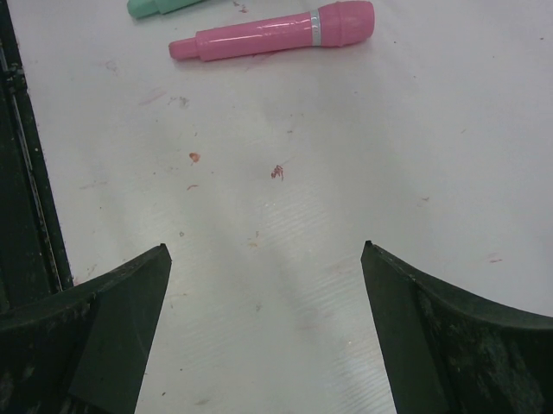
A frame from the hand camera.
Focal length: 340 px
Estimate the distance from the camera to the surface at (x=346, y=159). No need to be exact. 36 centimeters.
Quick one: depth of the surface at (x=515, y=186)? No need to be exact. 34 centimeters.
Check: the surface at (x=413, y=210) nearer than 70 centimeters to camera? Yes.
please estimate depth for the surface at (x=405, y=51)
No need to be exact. 40 centimeters.
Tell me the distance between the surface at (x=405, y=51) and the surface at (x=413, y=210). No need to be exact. 20 centimeters.
